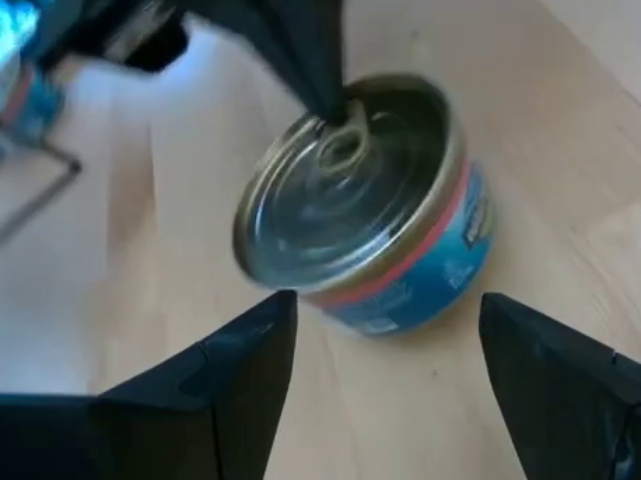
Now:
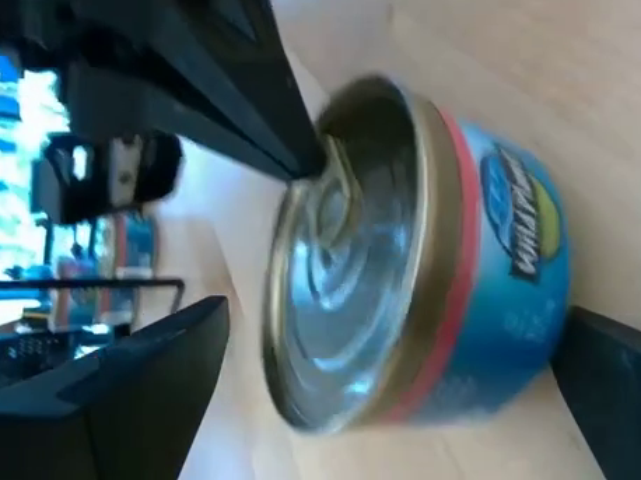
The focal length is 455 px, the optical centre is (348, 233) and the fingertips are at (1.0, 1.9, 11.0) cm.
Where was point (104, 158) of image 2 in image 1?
[123, 12]
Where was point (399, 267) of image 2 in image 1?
[388, 214]
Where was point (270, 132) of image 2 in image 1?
[327, 75]
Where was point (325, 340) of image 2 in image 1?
[294, 234]
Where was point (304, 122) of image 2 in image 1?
[339, 81]
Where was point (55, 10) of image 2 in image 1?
out of view
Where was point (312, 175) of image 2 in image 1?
[331, 121]
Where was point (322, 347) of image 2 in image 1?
[289, 237]
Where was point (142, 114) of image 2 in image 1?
[211, 3]
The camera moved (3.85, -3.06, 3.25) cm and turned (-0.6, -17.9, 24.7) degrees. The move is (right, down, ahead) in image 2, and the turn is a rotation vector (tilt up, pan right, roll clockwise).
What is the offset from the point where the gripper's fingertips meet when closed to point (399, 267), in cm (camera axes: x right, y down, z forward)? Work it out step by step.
Match in image 1: (388, 214)
Lens distortion: small
Without the rotation = (388, 214) rotated by (0.6, 17.9, -24.7) degrees = (522, 160)
Shift in x = 522 − 399 = 123 px
Pixels from centre = 522 − 348 = 174 px
Depth = (focal length × move right − pixels from centre × move ahead) ÷ shift = (455 × 3.85 − 174 × 3.25) ÷ 123 = (1751.75 − 565.5) ÷ 123 = 1186.25 ÷ 123 = 9.6 cm
Right of the camera = (x − centre x) × depth ÷ focal length = (399 − 348) × 9.6 ÷ 455 = 1.1 cm
Down from the camera = (y − centre y) × depth ÷ focal length = (267 − 233) × 9.6 ÷ 455 = 0.7 cm
Offset = (right, down, depth) − fingertips = (1.1, 0.7, 9.6) − (1.0, 1.9, 11.0) = (0.1, -1.2, -1.4) cm
Would the fingertips close on that exact spot? maybe
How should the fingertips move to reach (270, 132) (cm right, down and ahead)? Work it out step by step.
Match in image 1: (327, 75)
Lens distortion: small
Without the rotation = (327, 75) rotated by (0.6, 17.9, -24.7) degrees = (400, 61)
Shift in x = 400 − 270 = 130 px
Pixels from centre = 400 − 348 = 52 px
Depth = (focal length × move right − pixels from centre × move ahead) ÷ shift = (455 × 3.85 − 52 × 3.25) ÷ 130 = (1751.75 − 169) ÷ 130 = 1582.75 ÷ 130 = 12.2 cm
Right of the camera = (x − centre x) × depth ÷ focal length = (270 − 348) × 12.2 ÷ 455 = -2.1 cm
Down from the camera = (y − centre y) × depth ÷ focal length = (132 − 233) × 12.2 ÷ 455 = -2.7 cm
Offset = (right, down, depth) − fingertips = (-2.1, -2.7, 12.2) − (1.0, 1.9, 11.0) = (-3.1, -4.6, 1.2) cm
Would the fingertips close on that exact spot? no
